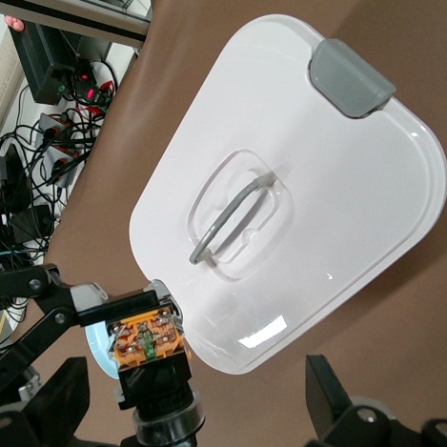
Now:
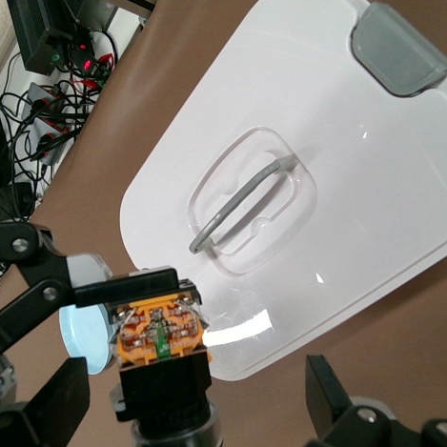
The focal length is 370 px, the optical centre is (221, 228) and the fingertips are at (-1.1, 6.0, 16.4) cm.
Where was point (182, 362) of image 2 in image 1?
[165, 362]
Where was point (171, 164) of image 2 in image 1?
[169, 185]
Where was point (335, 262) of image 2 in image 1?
[314, 264]
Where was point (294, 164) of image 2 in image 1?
[273, 180]
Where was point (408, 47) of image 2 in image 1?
[354, 76]
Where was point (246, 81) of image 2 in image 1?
[226, 109]
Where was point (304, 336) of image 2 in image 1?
[295, 331]
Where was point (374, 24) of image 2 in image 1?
[325, 58]
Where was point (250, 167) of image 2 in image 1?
[236, 184]
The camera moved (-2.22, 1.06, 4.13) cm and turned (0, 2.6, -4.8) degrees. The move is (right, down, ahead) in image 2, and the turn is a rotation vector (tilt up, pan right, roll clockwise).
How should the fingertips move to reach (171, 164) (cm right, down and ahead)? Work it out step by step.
In image 1: (169, 185)
Lens distortion: small
Without the rotation = (169, 185) rotated by (0, -2.6, 4.8) degrees = (156, 180)
Shift in y = 180 - 164 = 16 px
Pixels from centre = 180 - 228 = -48 px
Depth = (focal length * move down - pixels from centre * move ahead) / shift = (370 * 1.06 - (-48) * 4.13) / 16 = (392.2 - (-198.24)) / 16 = 590.44 / 16 = 36.9 cm
Right of the camera = (x - centre x) * depth / focal length = (171 - 221) * 36.9 / 370 = -5.0 cm
Down from the camera = (y - centre y) * depth / focal length = (164 - 228) * 36.9 / 370 = -6.4 cm
From the fingertips = (right, down, depth) - fingertips = (-5.0, -6.4, 36.9) - (-1.1, 6.0, 16.4) = (-3.9, -12.4, 20.5) cm
Would the fingertips close on that exact spot? no
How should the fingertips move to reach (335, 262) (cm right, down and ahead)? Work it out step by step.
In image 1: (314, 264)
Lens distortion: small
Without the rotation = (314, 264) rotated by (0, -2.6, 4.8) degrees = (293, 271)
Shift in x = 293 - 335 = -42 px
Pixels from centre = 293 - 221 = 72 px
Depth = (focal length * move right - pixels from centre * move ahead) / shift = (370 * (-2.22) - 72 * 4.13) / (-42) = (-821.4 - 297.36) / (-42) = -1118.76 / (-42) = 26.6 cm
Right of the camera = (x - centre x) * depth / focal length = (335 - 221) * 26.6 / 370 = 8.2 cm
Down from the camera = (y - centre y) * depth / focal length = (262 - 228) * 26.6 / 370 = 2.4 cm
From the fingertips = (right, down, depth) - fingertips = (8.2, 2.4, 26.6) - (-1.1, 6.0, 16.4) = (9.3, -3.6, 10.2) cm
Would the fingertips close on that exact spot? no
